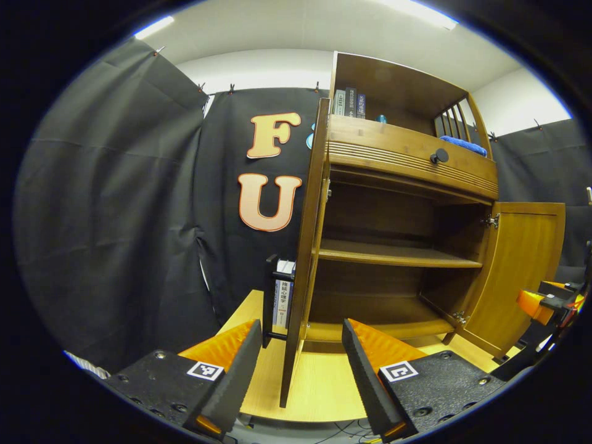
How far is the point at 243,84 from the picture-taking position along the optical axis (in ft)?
1.110

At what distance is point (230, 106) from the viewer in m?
0.350

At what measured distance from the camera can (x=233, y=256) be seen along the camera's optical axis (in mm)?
374

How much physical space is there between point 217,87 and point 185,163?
0.757 ft

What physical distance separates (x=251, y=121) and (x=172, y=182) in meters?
0.224

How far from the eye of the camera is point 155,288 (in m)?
0.381

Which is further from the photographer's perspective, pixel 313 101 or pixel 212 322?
pixel 212 322

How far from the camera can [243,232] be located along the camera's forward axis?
365 millimetres

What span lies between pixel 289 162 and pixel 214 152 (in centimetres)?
16.5

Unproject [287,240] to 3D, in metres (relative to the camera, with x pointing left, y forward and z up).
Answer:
(0.016, 0.356, -0.037)

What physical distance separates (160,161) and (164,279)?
31.1 centimetres

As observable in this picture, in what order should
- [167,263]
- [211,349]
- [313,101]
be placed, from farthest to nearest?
[167,263]
[313,101]
[211,349]

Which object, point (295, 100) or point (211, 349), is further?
point (295, 100)

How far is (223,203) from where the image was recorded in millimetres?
369

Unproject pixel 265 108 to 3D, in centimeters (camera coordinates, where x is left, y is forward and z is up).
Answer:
(6.6, 34.4, 26.6)

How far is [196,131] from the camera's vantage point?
36.7 centimetres

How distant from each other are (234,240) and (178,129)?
0.323 meters

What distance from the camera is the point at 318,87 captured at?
33.3 cm

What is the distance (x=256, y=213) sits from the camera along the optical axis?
35.4 cm

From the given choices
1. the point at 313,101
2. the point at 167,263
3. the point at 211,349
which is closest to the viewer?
the point at 211,349

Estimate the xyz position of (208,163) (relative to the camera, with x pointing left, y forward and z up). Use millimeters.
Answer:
(184, 370, 139)

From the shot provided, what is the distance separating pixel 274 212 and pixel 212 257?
17.7cm

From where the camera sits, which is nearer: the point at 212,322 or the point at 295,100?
the point at 295,100
